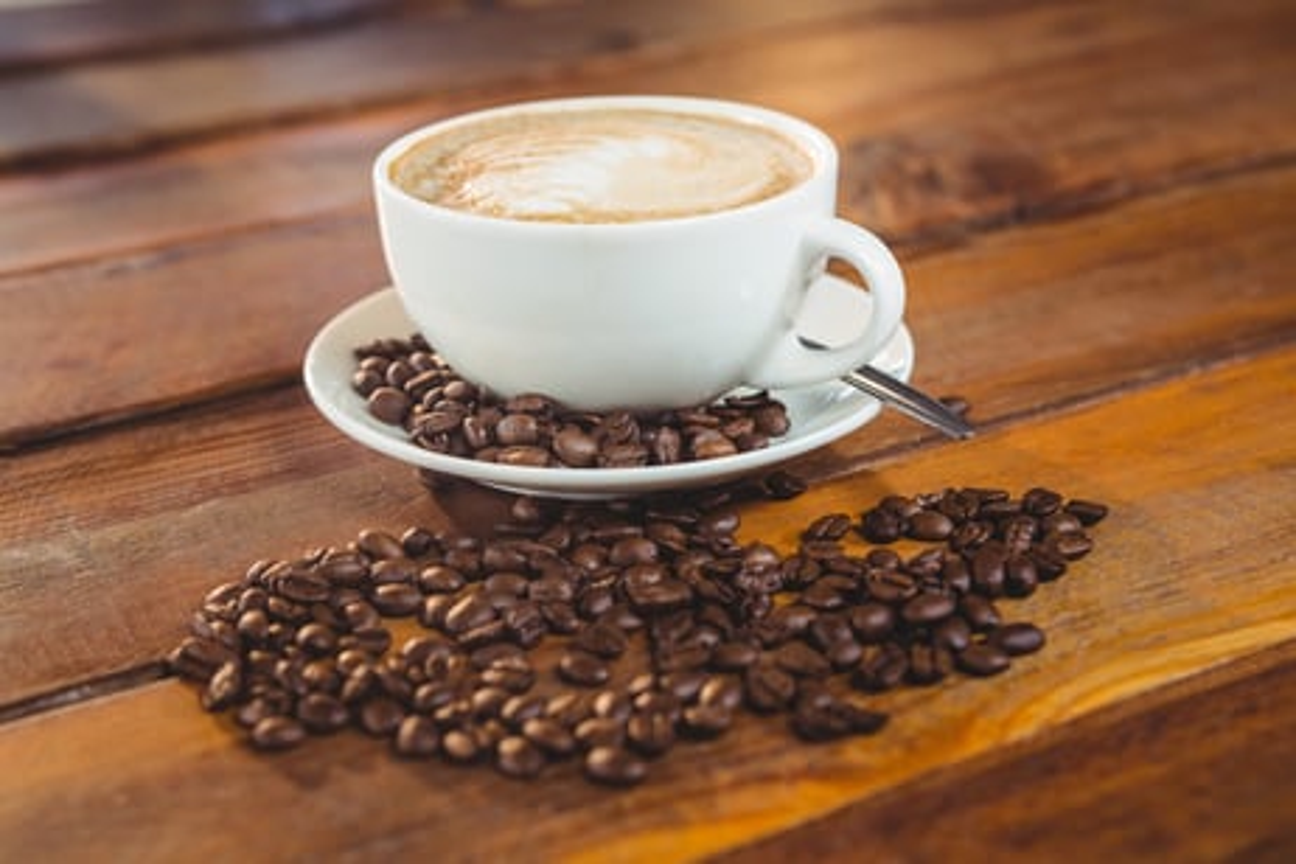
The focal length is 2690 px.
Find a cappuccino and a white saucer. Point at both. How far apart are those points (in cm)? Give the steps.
Cappuccino: pixel (598, 164), depth ≈ 64.9 cm
White saucer: pixel (596, 483), depth ≈ 59.6 cm
Difference in the image plane ≈ 7.6 cm
Depth difference = 64.9 - 59.6 = 5.3 cm
Distance = sqrt(difference in the image plane^2 + depth difference^2) = sqrt(7.6^2 + 5.3^2) = 9.3 cm
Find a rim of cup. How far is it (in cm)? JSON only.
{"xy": [638, 102], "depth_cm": 69.1}
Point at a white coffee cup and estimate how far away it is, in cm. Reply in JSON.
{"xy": [632, 270], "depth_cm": 60.7}
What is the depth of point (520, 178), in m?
0.642
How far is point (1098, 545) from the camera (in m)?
0.595
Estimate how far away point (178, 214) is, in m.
0.819
